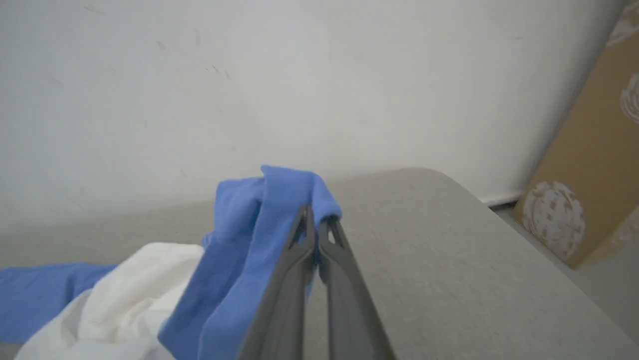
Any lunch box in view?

no

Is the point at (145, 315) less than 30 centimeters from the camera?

yes

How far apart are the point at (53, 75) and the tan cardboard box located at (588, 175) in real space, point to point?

approx. 117.6 centimeters

